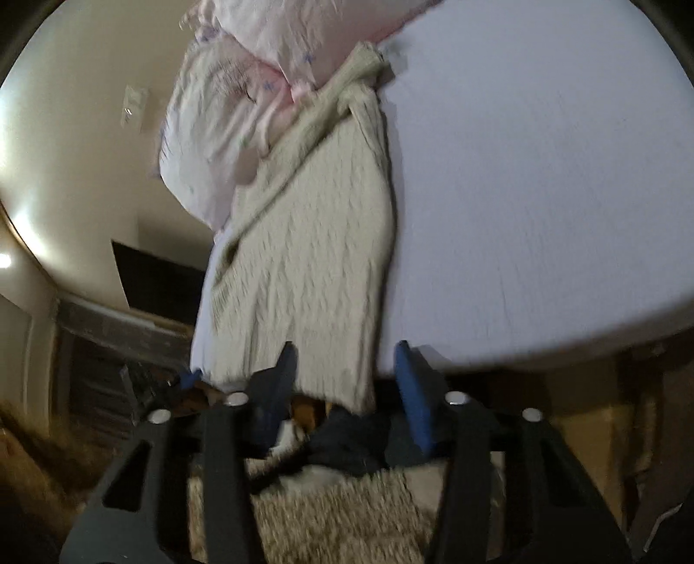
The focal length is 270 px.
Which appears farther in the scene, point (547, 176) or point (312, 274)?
point (312, 274)

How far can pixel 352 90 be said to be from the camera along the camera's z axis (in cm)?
22.4

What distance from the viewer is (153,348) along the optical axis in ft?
9.59

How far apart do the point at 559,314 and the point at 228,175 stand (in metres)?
0.65

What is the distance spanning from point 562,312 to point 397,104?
21.2 cm

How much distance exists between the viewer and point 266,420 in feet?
0.23

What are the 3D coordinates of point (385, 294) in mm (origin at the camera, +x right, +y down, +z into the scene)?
(23, 5, 156)

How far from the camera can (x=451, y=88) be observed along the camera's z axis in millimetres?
149

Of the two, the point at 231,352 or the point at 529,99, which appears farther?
the point at 231,352

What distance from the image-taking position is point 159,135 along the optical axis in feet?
1.74

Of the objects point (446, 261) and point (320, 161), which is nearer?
point (446, 261)

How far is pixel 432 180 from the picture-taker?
5.84 inches

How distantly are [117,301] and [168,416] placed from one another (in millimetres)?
3594

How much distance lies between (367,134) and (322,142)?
110mm

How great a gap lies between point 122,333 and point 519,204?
4.10 meters

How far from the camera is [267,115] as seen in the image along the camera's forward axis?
42.7cm

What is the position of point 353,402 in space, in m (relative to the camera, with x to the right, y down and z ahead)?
(0.005, 0.067, 0.143)

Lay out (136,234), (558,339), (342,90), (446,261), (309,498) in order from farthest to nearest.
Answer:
1. (136,234)
2. (342,90)
3. (309,498)
4. (446,261)
5. (558,339)

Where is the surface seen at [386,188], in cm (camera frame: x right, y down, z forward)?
(2.8, -6.5, 16.9)

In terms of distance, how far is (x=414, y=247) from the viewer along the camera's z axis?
5.82 inches

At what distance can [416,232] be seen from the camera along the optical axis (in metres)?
0.15

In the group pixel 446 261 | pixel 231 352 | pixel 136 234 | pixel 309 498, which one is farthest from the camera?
pixel 136 234
